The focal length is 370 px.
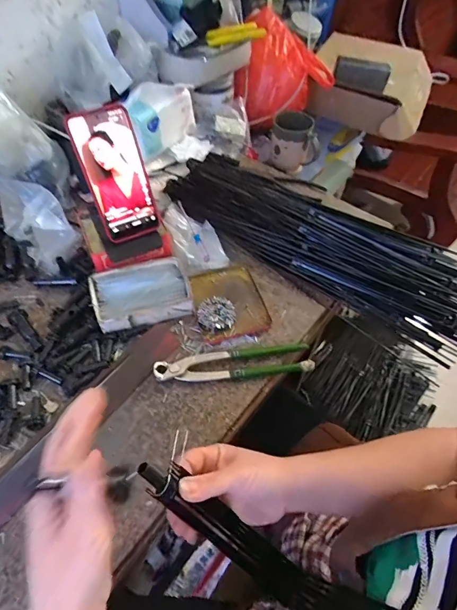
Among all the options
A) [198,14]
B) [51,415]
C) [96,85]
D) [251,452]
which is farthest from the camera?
[198,14]

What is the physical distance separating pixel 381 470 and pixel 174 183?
540mm

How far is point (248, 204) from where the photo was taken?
2.035 ft

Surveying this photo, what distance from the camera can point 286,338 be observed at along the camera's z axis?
1.666 ft

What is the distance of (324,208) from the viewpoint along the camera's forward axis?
2.015 ft

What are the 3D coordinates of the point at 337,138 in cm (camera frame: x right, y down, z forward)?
(31.2, -47.5, 104.5)

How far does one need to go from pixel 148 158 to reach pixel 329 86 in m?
0.480

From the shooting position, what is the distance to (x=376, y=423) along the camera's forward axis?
1.094 meters

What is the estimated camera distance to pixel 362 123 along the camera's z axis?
0.945m

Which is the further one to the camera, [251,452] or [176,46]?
[176,46]

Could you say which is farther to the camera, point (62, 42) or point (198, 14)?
point (198, 14)

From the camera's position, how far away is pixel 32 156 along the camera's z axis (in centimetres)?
60.0

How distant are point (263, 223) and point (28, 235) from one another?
37.0cm

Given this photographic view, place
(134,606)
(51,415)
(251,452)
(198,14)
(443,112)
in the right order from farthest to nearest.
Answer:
(443,112), (198,14), (134,606), (51,415), (251,452)

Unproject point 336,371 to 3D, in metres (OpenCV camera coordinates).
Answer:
(0.342, 0.208, 1.156)

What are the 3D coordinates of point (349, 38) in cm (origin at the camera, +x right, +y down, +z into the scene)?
(33.4, -73.4, 101.0)

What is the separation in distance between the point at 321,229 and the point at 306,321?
0.157 m

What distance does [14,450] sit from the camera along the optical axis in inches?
16.06

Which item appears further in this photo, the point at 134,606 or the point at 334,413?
the point at 334,413

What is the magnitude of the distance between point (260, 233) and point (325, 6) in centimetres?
96.2

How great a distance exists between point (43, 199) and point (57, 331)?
0.224 m

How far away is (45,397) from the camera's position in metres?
0.445

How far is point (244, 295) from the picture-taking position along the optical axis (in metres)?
0.549
